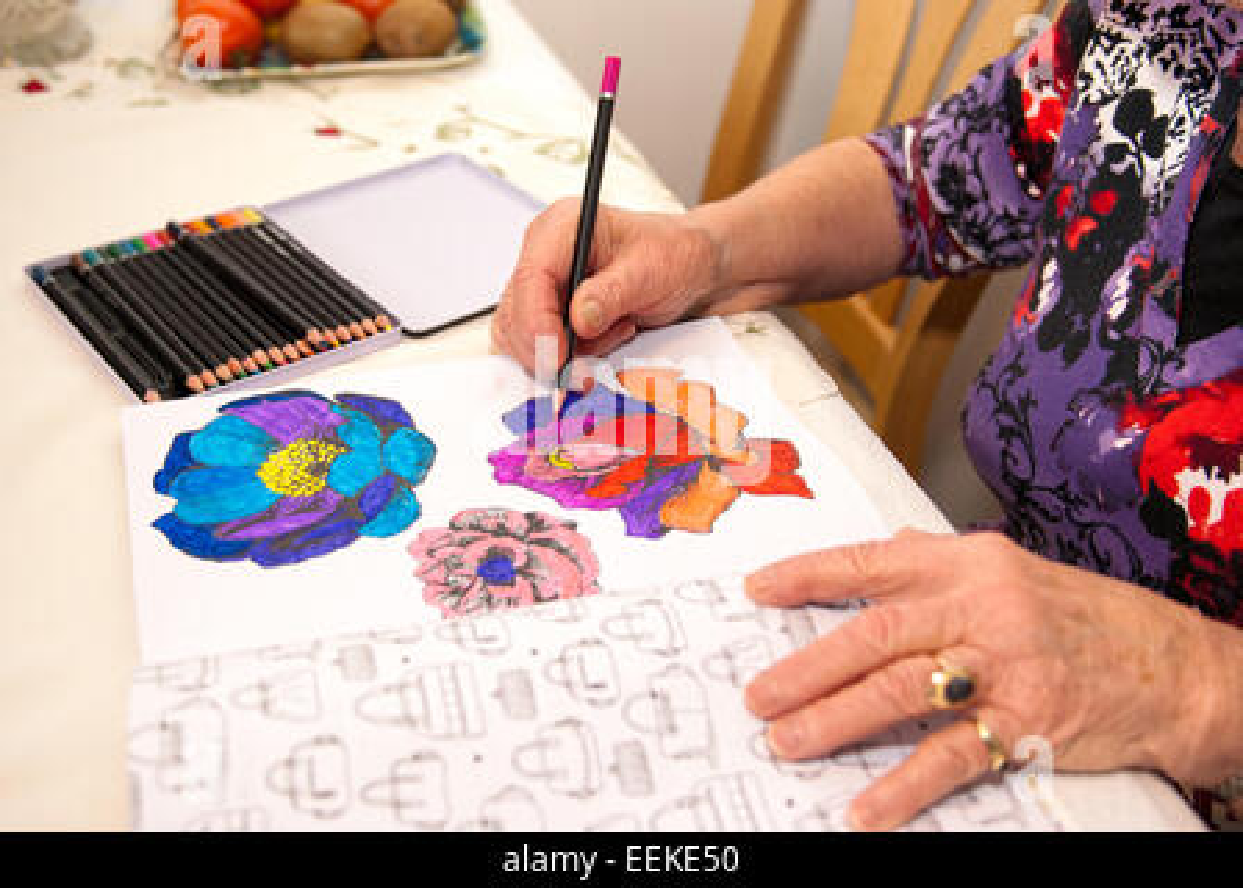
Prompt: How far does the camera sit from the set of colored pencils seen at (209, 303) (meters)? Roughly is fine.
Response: Roughly 0.55 meters from the viewpoint.

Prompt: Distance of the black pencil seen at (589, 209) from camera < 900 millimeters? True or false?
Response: True

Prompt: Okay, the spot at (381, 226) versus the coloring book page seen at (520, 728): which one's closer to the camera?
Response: Closer: the coloring book page seen at (520, 728)

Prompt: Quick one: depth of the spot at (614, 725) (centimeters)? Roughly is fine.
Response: Looks like 43 centimeters.

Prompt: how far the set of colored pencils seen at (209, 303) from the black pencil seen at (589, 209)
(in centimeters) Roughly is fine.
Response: My estimate is 15 centimeters.

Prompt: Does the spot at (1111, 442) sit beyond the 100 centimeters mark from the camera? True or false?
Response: False

